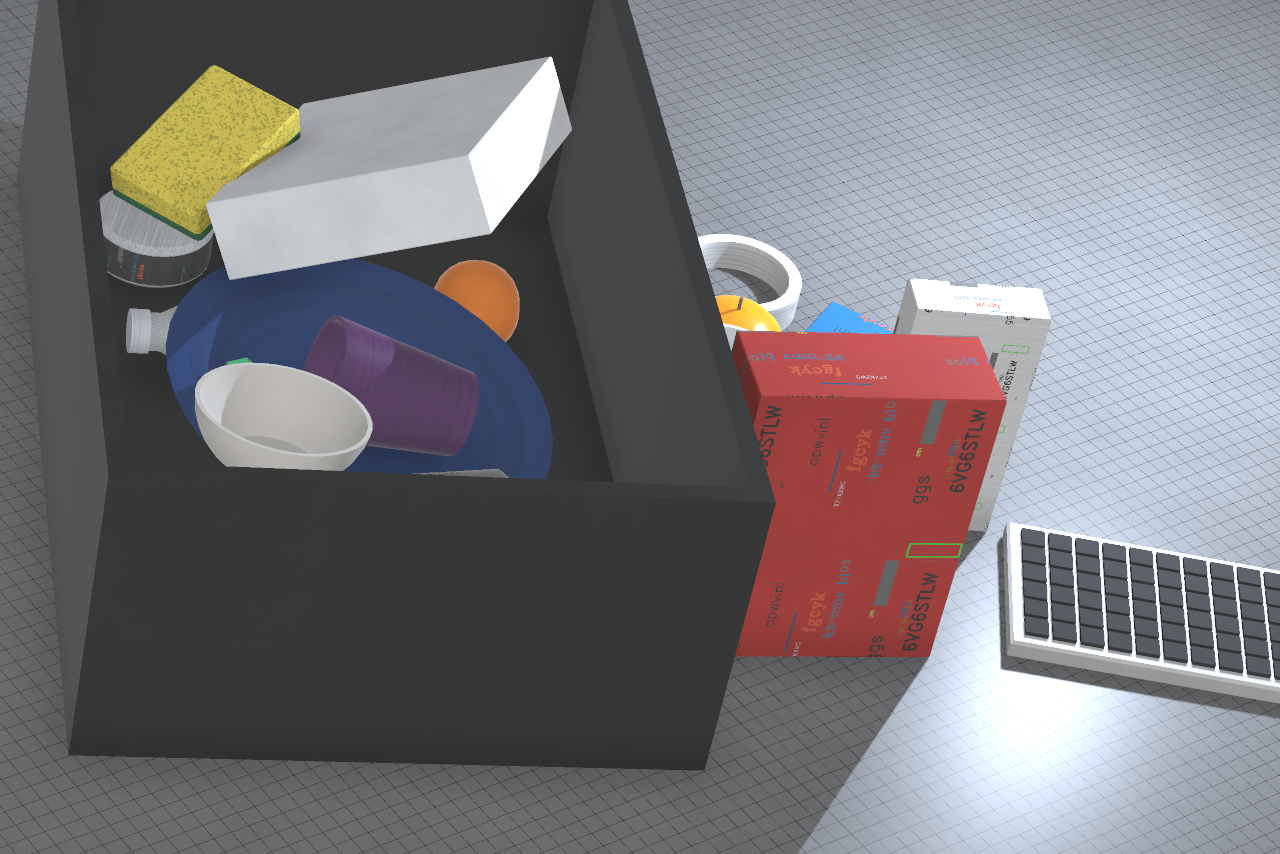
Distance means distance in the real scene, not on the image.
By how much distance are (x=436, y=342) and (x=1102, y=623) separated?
0.484 meters

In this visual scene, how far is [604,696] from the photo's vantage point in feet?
8.562

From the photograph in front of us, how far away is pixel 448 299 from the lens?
2848 millimetres

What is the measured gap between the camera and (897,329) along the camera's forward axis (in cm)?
282.7

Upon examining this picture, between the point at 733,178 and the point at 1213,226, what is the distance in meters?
0.382

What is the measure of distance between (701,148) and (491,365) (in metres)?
0.458

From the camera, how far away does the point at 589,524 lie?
2.519 metres

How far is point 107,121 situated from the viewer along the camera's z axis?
298.9 cm

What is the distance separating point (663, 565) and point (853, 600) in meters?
0.235

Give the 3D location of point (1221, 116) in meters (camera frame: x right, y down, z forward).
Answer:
(0.468, -0.250, 3.403)

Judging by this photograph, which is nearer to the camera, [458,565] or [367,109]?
[458,565]

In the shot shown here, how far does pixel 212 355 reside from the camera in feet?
8.983

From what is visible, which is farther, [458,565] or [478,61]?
[478,61]

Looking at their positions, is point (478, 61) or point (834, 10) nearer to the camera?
point (478, 61)

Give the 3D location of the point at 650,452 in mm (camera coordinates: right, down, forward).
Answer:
(7, 17, 2780)

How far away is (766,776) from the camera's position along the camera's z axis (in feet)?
8.763

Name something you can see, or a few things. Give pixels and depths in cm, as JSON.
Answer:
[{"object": "box", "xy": [863, 485], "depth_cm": 268.4}, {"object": "bowl", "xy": [279, 418], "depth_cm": 265.1}]

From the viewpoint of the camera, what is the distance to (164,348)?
9.343 feet
